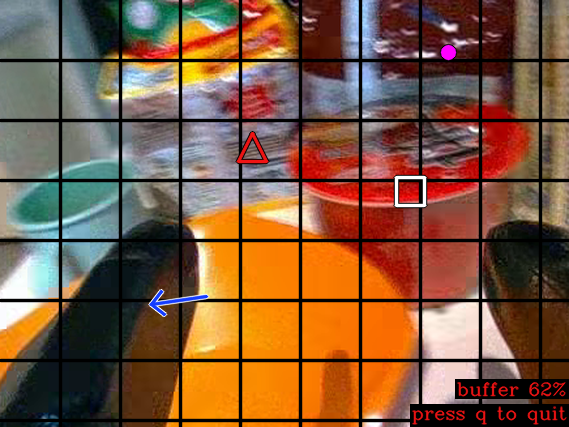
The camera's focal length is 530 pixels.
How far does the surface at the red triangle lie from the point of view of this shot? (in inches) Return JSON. {"value_in": 14.4}
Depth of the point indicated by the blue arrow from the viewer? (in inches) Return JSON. {"value_in": 2.8}
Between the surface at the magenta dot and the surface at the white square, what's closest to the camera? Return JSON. {"value": "surface at the white square"}
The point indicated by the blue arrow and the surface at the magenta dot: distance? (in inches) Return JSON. {"value_in": 10.9}
